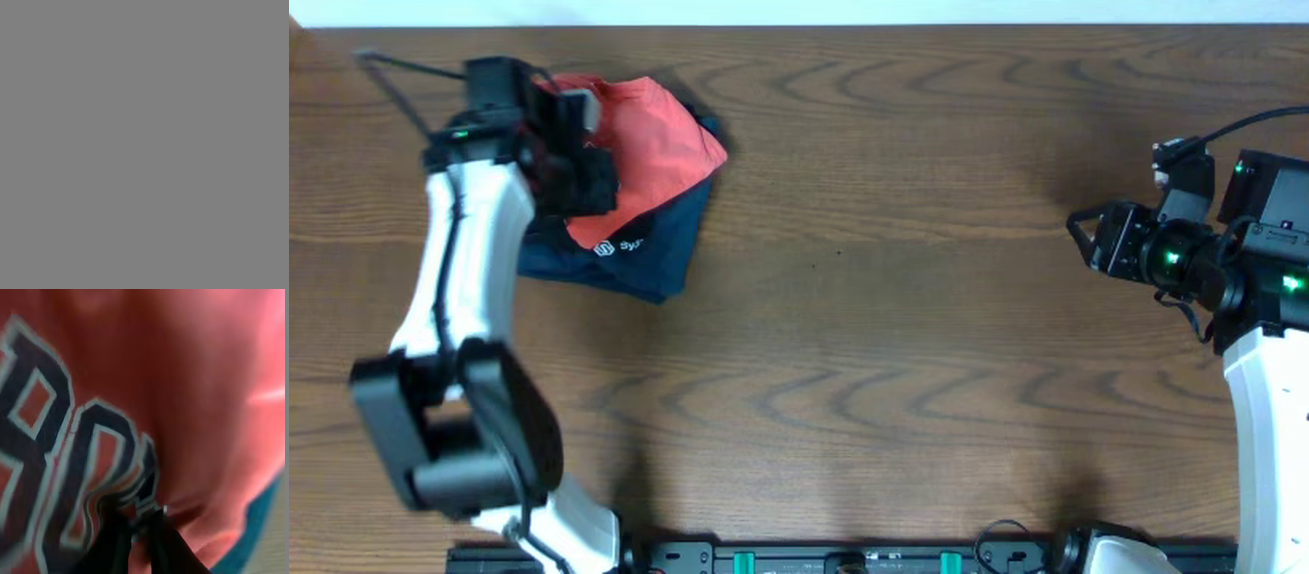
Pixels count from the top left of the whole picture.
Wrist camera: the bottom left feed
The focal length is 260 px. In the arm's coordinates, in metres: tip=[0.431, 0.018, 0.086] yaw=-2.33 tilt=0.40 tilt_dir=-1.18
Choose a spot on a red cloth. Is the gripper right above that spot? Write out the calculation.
Red cloth: at (201, 408)
Spot straight below the gripper: (115, 464)
Offset right in the image: about 0.056 m
Offset up in the image: about 0.042 m
Image right, in the arm's axes = (cos(yaw), sin(yaw)) = (cos(-2.33), sin(-2.33)) = (-0.688, -0.725)
Image up, in the arm's axes = (-sin(yaw), cos(yaw)) = (0.725, -0.688)
Move = offset right * image right + offset up * image up = 0.056 * (-0.688, -0.725) + 0.042 * (0.725, -0.688) = (-0.008, -0.069) m
Goal = tip + move = (0.431, 0.018) + (-0.008, -0.069) = (0.423, -0.051) m
Distance to move = sqrt((-0.008)^2 + (-0.069)^2) = 0.069 m
Lined up (within 0.02 m)? 0.069 >= 0.02, so no
